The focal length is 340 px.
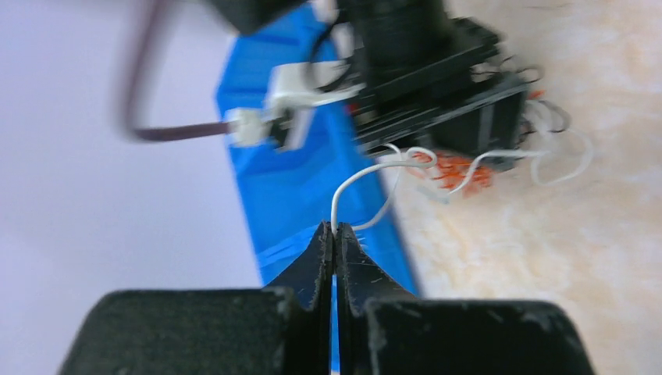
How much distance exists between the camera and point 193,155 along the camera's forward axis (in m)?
0.73

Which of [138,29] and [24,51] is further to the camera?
[138,29]

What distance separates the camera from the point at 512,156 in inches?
9.09

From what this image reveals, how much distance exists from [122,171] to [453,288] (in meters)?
0.63

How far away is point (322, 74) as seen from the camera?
0.771 feet

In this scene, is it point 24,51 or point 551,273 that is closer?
point 551,273

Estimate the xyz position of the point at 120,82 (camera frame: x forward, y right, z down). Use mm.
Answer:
(694, -449, -218)

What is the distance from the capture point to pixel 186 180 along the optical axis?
70.8 centimetres

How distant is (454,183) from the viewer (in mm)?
341

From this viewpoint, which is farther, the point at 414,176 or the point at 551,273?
the point at 414,176

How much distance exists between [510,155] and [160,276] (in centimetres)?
63.7

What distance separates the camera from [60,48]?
65.5cm

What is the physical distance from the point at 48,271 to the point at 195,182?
0.28m

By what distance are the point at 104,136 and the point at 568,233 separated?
757mm

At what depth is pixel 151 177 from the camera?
2.213 ft

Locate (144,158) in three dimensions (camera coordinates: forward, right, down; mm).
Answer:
(677, -387, -58)

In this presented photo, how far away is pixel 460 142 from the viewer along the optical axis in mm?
212
